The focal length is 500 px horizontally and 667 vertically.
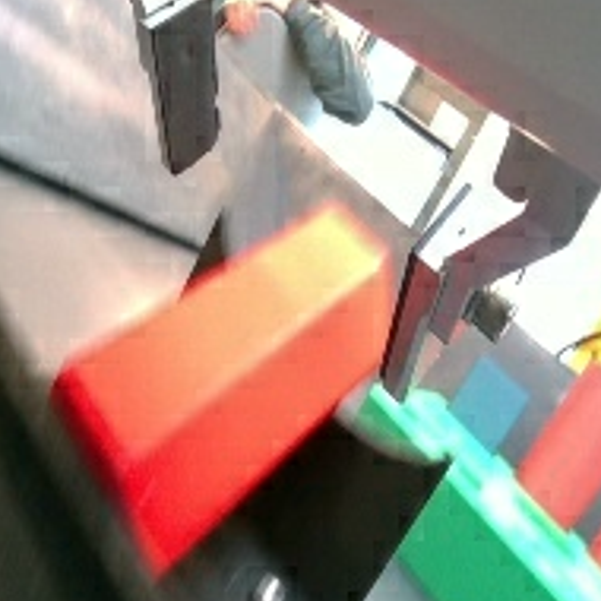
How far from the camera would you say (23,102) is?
1.040 feet

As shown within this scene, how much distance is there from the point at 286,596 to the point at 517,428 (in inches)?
17.37

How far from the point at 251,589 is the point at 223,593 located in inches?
0.53

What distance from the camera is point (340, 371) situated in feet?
0.510

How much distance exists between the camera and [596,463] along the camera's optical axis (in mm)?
402

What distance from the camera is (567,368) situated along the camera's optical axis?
1.822ft

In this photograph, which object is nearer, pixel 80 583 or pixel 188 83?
pixel 80 583

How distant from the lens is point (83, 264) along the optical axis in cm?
28.4

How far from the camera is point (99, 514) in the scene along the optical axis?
9.8 cm

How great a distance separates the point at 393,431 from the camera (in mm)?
296

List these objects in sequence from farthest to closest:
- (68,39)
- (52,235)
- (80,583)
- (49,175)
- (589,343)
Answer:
(589,343)
(68,39)
(49,175)
(52,235)
(80,583)

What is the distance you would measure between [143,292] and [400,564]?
20.2cm

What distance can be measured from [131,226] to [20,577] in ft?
1.008

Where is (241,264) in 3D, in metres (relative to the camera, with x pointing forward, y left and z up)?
(0.149, 0.018, 0.008)

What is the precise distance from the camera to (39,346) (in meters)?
0.195

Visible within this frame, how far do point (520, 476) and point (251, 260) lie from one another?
364 millimetres

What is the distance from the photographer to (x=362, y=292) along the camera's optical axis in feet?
0.522

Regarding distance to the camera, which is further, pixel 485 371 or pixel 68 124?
pixel 485 371

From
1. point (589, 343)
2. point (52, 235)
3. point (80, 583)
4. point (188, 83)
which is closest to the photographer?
point (80, 583)

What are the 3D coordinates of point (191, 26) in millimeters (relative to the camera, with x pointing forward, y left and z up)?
(160, 35, 66)

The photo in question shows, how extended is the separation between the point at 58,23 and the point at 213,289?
0.307 m

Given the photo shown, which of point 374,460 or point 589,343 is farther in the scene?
point 589,343

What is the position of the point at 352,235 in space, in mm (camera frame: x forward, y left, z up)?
(171, -17, 16)
